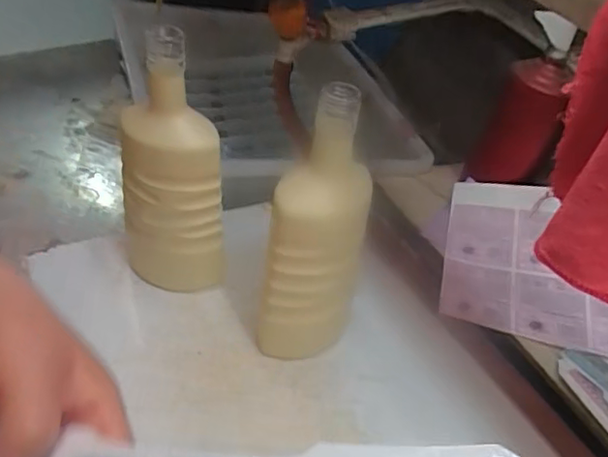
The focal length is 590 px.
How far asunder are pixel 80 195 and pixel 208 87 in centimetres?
25.9

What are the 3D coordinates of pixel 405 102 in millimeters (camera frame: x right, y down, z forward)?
(153, -191, 894)

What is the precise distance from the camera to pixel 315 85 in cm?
88.7

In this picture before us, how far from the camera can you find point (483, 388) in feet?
1.78

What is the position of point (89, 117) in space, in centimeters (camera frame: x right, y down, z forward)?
(-36.3, -18.8, 100.1)

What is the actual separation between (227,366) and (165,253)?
0.12 meters

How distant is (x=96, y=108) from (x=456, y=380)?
2.498 ft

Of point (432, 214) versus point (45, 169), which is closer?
point (432, 214)

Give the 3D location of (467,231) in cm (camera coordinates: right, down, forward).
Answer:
(18.7, 0.4, 67.8)

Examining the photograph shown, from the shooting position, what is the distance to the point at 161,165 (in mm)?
507

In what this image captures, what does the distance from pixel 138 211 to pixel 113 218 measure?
0.31 metres

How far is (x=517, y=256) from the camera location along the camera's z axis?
0.66 metres

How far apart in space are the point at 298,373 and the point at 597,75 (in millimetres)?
355

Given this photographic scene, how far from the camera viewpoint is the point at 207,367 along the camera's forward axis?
534mm

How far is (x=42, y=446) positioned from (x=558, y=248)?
26.0 cm

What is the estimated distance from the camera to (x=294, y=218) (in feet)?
1.49

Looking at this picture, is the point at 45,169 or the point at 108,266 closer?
the point at 108,266

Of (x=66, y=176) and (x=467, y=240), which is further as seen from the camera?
(x=66, y=176)

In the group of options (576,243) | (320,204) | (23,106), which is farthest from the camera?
(23,106)

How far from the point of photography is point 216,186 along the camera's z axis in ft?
1.75

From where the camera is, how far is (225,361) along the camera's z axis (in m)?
0.54

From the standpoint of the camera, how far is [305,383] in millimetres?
529

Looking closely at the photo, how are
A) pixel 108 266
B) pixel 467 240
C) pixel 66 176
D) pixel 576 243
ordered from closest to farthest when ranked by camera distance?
pixel 576 243 → pixel 108 266 → pixel 467 240 → pixel 66 176
